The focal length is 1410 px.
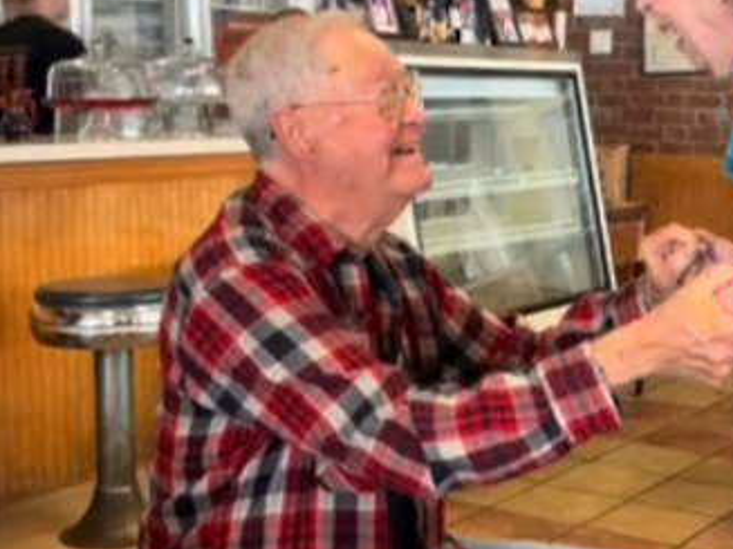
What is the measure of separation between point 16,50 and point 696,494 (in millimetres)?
2530

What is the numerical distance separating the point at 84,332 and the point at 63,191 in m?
0.59

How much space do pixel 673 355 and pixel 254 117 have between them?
669 mm

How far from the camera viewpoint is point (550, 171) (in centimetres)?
414

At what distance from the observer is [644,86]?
25.1 feet

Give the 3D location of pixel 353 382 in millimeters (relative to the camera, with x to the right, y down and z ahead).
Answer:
(-14, 118, 1564)

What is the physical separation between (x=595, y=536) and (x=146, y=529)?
238cm

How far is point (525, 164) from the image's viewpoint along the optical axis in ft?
13.4

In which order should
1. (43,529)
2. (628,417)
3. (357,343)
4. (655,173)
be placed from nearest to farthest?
(357,343) → (43,529) → (628,417) → (655,173)

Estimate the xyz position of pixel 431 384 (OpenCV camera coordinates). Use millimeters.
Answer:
(92, 155, 1992)

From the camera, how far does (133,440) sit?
3567mm

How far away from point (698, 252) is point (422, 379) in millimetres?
427

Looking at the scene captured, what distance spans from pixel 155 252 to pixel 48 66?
94 centimetres

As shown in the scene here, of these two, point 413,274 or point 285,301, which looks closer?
point 285,301

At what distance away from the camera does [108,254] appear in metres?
3.87

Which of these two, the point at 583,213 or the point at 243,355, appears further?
the point at 583,213

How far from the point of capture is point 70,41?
15.9 ft

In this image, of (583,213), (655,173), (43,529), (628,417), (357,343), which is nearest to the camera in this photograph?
(357,343)

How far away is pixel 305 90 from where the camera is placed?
185 centimetres

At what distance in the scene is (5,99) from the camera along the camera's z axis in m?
4.31

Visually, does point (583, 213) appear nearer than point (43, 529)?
No

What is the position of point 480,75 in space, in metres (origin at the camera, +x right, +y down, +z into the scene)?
(0.30, -0.53, 3.74)

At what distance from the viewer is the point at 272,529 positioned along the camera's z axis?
1.68 metres
